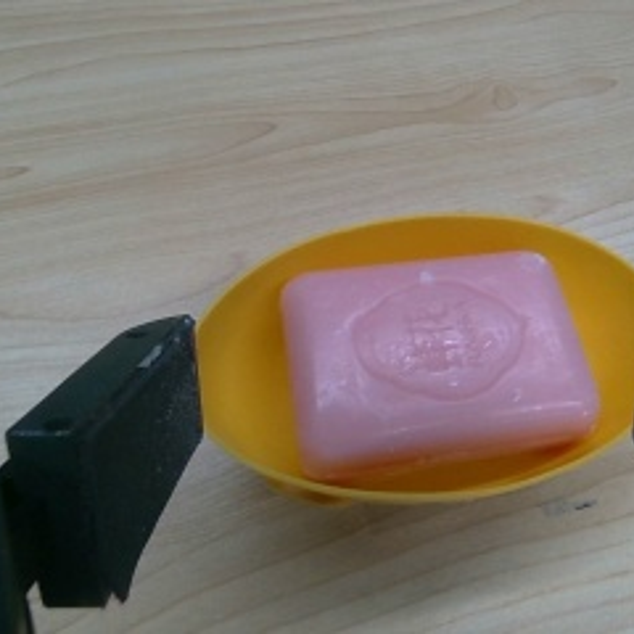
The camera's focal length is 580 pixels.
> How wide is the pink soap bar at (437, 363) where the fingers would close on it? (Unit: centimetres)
Roughly 5.2 centimetres.
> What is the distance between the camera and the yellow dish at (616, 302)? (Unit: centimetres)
I'd say 16.2 centimetres.
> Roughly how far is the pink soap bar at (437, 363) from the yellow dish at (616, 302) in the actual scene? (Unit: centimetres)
I'd say 5.9 centimetres.
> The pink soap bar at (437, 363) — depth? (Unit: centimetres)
It's roughly 14.2 centimetres from the lens.
